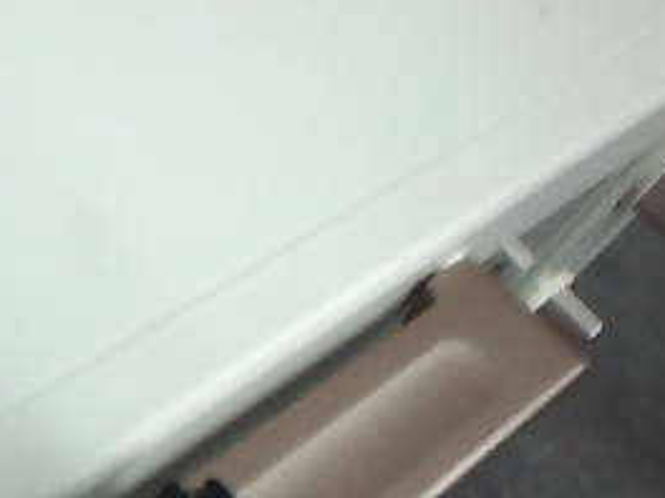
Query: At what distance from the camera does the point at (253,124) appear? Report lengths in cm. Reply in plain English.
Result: The point at (253,124) sits 17.8 cm from the camera.
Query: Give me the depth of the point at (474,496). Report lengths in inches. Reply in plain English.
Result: In this image, the depth of the point at (474,496) is roughly 16.0 in.
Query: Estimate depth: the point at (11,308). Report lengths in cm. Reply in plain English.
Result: From the lens, the point at (11,308) is about 14.2 cm away.
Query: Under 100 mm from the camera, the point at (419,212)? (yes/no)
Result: no
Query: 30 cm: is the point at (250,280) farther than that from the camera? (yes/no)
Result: no
